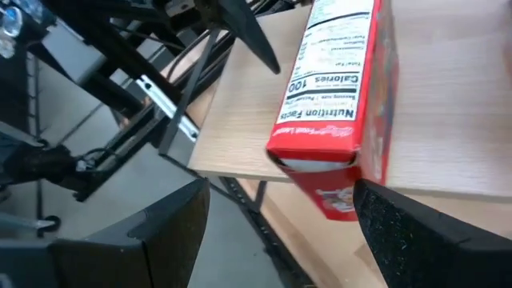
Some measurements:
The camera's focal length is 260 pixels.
the move, not forward, that aims the claw at the box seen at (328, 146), in m? A rough figure will do. -> Right: 0.02 metres; up: 0.02 metres
